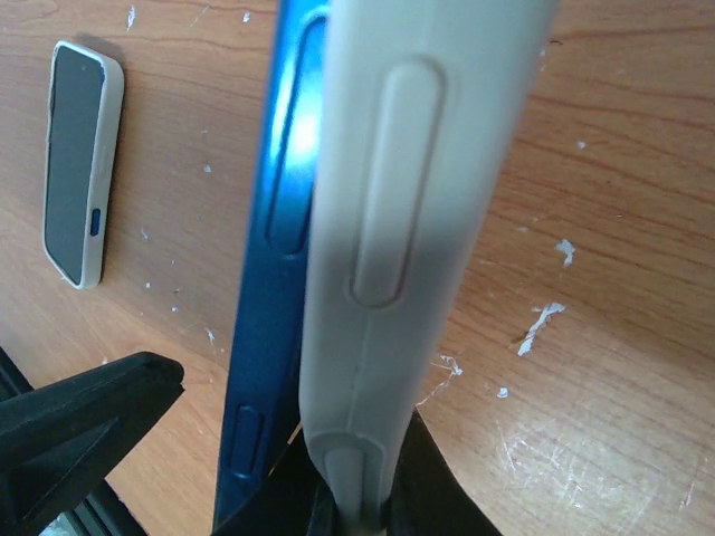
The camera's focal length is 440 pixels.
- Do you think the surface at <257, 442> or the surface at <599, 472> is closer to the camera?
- The surface at <257, 442> is the nearer one.
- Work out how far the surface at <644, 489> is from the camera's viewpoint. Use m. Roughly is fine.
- That's 0.12 metres.
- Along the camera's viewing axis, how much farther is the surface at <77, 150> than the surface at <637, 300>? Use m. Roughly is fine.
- About 0.16 metres.
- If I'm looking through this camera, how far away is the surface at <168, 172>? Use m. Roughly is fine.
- Looks like 0.24 metres.
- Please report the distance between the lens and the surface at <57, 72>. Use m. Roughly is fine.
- About 0.28 metres.
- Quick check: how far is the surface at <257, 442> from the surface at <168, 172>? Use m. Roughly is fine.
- 0.21 metres
